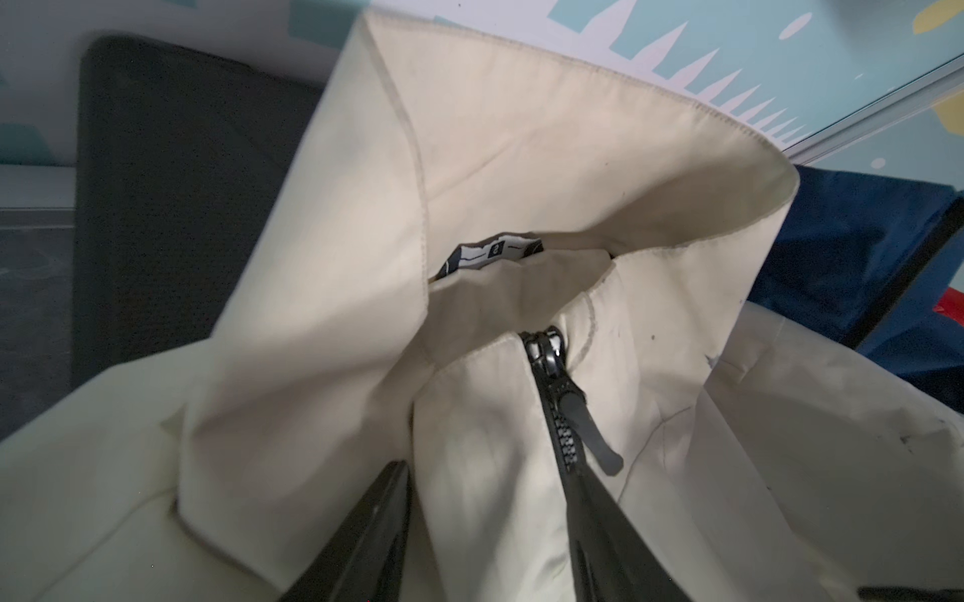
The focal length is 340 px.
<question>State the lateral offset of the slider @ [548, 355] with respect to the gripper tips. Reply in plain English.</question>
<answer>To line the gripper up with the slider @ [548, 355], it needs to move 0.9 in to the right.</answer>
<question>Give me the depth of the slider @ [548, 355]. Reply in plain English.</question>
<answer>The depth of the slider @ [548, 355] is 4.8 in.</answer>
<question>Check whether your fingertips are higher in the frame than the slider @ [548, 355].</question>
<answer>No.</answer>
